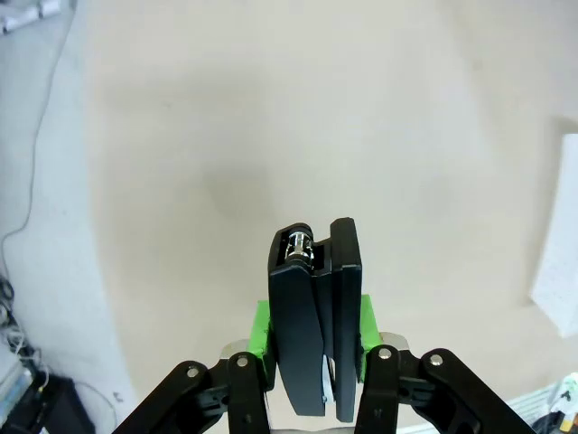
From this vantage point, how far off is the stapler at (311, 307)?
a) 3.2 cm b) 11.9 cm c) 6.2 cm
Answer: b)
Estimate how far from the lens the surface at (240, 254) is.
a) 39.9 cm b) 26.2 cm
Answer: b)
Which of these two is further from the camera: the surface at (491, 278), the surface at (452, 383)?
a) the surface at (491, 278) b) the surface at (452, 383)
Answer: a)
